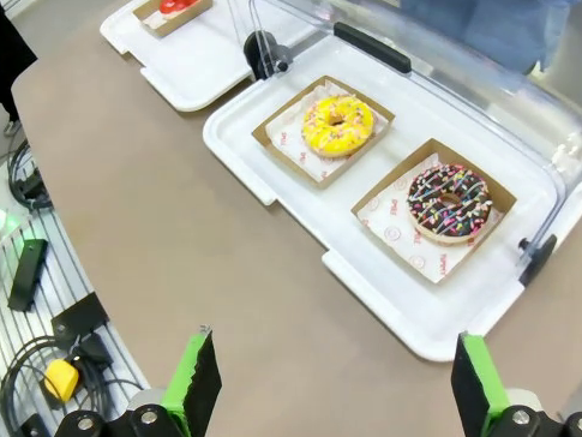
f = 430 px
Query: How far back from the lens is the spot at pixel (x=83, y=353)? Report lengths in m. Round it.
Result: 0.64
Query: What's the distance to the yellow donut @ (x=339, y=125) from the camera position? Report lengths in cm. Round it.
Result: 54
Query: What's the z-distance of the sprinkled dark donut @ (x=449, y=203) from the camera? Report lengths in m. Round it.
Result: 0.45
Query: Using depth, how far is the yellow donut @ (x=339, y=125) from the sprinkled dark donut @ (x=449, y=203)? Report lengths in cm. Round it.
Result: 18
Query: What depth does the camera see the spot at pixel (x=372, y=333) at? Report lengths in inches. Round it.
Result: 17
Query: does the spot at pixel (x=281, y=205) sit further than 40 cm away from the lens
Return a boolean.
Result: true
